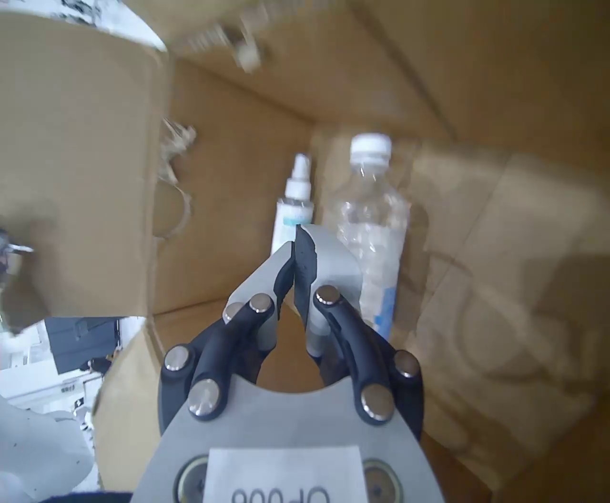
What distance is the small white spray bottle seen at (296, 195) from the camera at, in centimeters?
23.6 cm
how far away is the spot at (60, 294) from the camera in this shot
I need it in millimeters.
174 mm
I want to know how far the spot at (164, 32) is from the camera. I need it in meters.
0.125 m
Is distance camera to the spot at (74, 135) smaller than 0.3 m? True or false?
True
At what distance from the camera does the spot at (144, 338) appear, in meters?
0.202 m
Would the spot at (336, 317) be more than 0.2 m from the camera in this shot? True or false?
False
